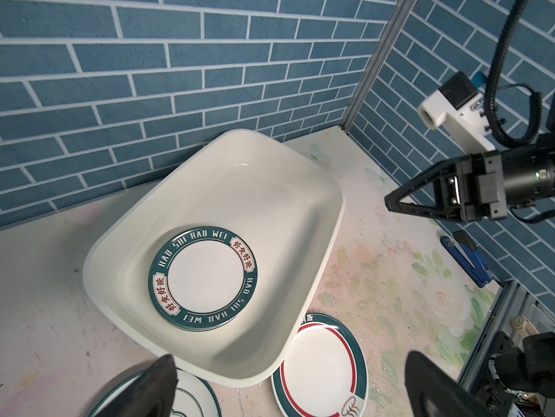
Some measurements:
What distance separates the point at [394, 338] from the camera in cm? Leave out the unit.
46.4
depth from camera for the point at [541, 316]
Answer in cm. Leave out the unit.
59.1
Could you check if the point at [492, 197] is closer to the camera than 50cm? True or false?
true
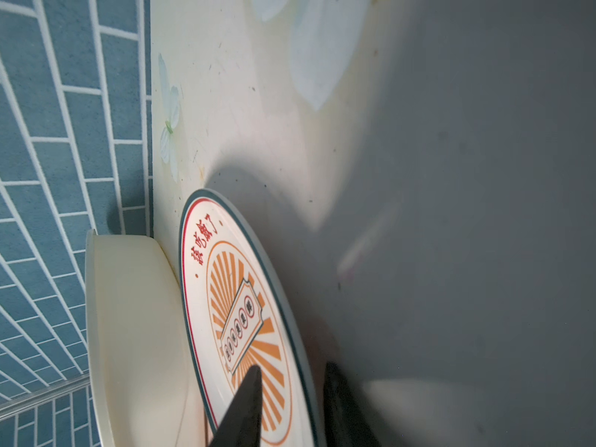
What distance separates the point at [60, 303] from the camera in cm? Leave out the unit.
51.3
depth from camera for the point at [481, 17]
Answer in cm. Leave out the unit.
4.9
Could you check if the point at [416, 345] is closer to the camera than 4cm? True or false?
false
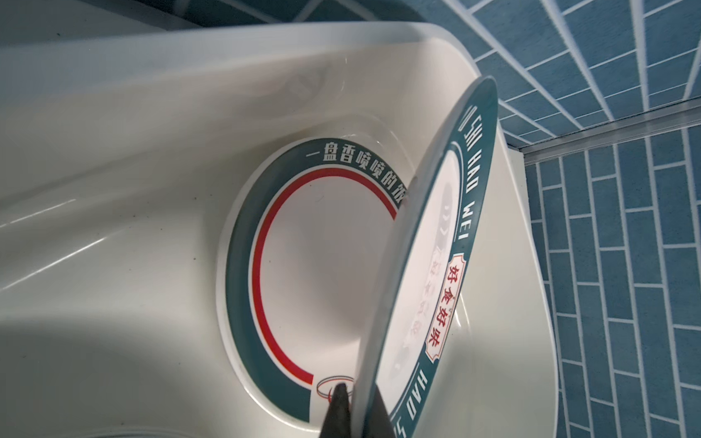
What distance separates the point at [74, 408] from the camera in cm? Leave out the unit.
10.4
depth from camera for the point at [550, 431]
Answer in cm. Leave out the unit.
23.0
Could you check if the point at [111, 115] is closer to the camera than 10cm? True or false?
true
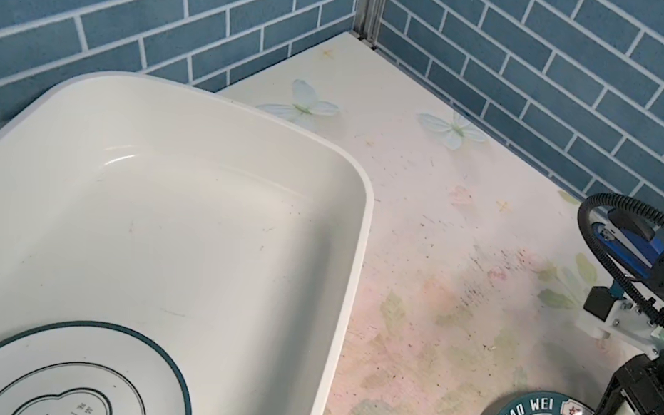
What distance separates the point at [418, 219] from the camera in cm? Leave out the unit.
62.5
depth from camera for the point at [14, 379]
Answer in cm. Leave out the unit.
40.8
Could you check if the point at [304, 376] is closer to the camera than 20cm? True or false?
false
